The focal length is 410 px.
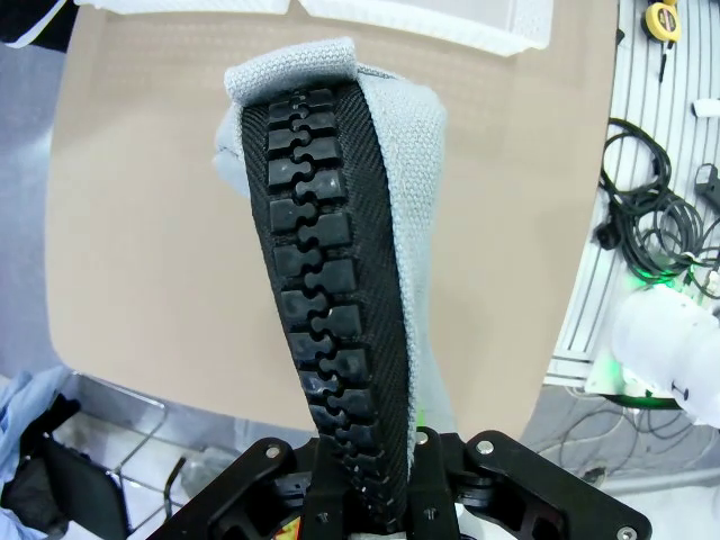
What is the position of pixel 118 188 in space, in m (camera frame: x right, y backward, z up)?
(-0.254, -0.368, 0.092)

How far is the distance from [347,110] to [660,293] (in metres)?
0.604

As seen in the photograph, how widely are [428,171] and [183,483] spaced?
5.707ft

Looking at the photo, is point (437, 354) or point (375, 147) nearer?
point (375, 147)

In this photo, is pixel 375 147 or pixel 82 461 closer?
pixel 375 147

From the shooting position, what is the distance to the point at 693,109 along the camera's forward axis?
454 millimetres

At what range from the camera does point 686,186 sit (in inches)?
19.20

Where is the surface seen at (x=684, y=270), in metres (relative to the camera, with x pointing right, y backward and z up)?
(0.473, -0.465, 0.009)

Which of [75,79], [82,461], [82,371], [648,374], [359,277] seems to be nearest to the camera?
[359,277]

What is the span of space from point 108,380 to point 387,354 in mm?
483

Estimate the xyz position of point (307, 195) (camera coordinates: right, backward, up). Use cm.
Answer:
(-0.9, -7.0, 1.4)

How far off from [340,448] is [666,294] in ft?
1.952

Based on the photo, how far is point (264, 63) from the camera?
77 millimetres

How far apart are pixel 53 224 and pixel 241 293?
9.88 inches

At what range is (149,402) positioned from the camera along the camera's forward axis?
56.99 inches

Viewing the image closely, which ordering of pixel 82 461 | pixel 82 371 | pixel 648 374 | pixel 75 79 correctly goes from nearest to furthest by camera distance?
1. pixel 75 79
2. pixel 82 371
3. pixel 648 374
4. pixel 82 461

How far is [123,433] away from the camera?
4.870 ft

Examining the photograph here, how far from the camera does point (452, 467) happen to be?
0.331 ft

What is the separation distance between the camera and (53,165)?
35.9 cm

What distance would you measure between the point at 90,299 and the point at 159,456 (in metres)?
1.442

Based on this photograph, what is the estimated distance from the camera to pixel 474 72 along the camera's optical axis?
34.1 centimetres

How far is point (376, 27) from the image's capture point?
0.331 m
